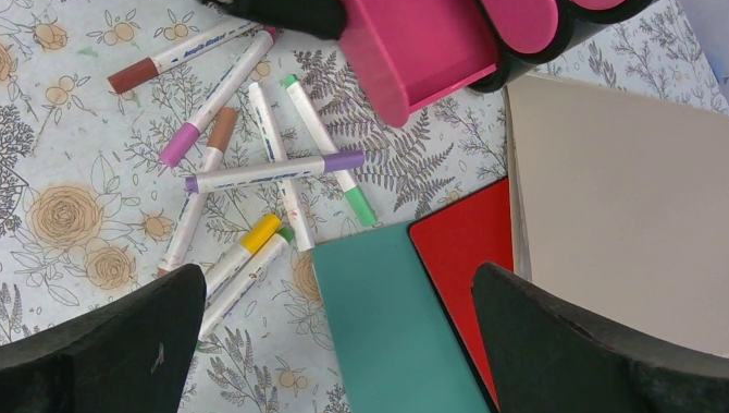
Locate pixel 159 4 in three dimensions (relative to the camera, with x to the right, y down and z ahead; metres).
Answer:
(-0.141, -0.139, 0.318)

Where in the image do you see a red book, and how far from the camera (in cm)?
[468,254], 36.8 cm

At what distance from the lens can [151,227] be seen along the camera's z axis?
30.2 cm

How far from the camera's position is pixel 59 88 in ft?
0.953

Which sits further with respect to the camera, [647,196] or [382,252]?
[647,196]

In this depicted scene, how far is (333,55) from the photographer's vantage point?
1.180 feet

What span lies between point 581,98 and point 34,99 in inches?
16.94

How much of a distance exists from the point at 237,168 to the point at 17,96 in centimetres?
14.2

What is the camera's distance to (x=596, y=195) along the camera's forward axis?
402mm

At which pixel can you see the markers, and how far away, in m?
(258, 171), 0.308 m

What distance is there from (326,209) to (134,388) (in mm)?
253

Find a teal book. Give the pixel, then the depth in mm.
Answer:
(409,352), 349 mm

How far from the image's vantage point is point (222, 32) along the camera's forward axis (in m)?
0.323

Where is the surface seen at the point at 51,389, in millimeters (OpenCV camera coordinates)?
(-48, 28, 69)

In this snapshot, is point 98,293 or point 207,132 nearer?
point 98,293

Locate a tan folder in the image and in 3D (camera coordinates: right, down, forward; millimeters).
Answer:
[637, 221], at (231, 13, 409)

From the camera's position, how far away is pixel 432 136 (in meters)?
0.383

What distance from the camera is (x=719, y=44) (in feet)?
1.642

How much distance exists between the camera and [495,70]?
0.357 meters

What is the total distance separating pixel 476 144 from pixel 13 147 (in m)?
0.331

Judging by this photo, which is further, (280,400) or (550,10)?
(280,400)
